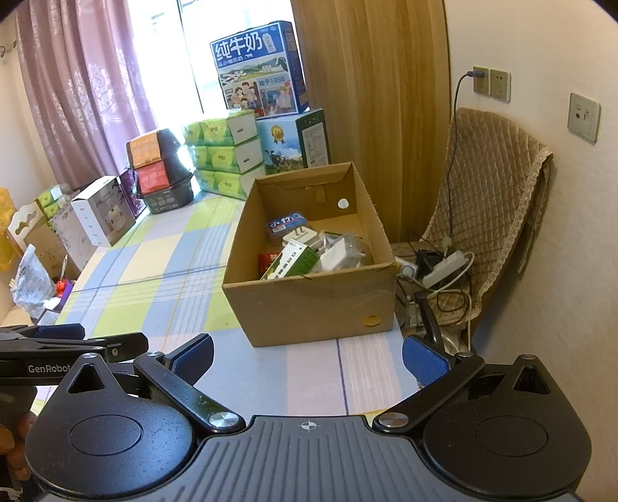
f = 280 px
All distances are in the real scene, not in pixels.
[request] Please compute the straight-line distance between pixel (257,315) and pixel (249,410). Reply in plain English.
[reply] The estimated distance from pixel (249,410) to pixel (257,315) is 13.1 centimeters.
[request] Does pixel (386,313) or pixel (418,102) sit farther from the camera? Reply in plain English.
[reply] When pixel (386,313) and pixel (418,102) are compared by camera distance, the farther is pixel (418,102).
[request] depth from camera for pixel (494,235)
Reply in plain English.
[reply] Pixel (494,235) lies at roughly 66.3 centimeters from the camera.
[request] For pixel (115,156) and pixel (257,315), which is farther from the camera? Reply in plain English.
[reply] Between pixel (115,156) and pixel (257,315), the object deeper in the scene is pixel (115,156).
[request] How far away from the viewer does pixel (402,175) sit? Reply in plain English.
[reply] From the look of it, pixel (402,175) is 99.6 centimeters from the camera.
